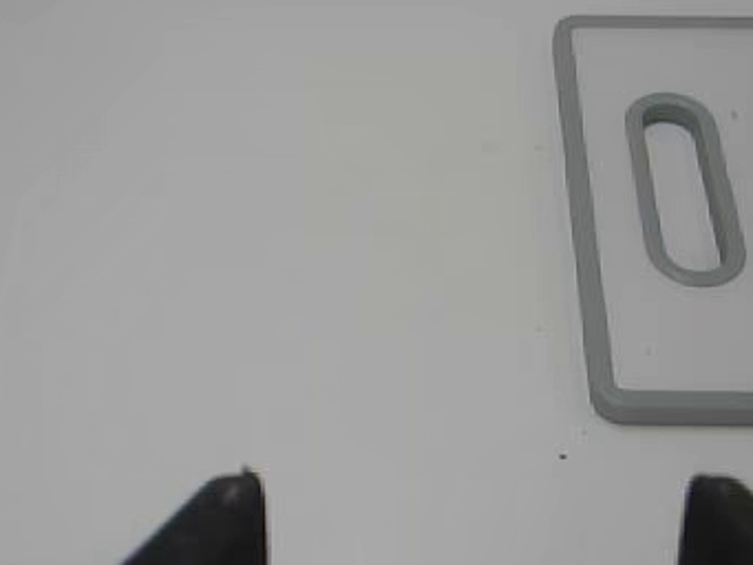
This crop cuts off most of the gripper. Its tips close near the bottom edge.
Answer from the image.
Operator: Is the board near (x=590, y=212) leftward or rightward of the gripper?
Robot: right
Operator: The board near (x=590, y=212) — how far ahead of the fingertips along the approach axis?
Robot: 32.9 centimetres
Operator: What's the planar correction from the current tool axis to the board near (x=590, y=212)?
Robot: right: 5.3 centimetres / down: 6.2 centimetres
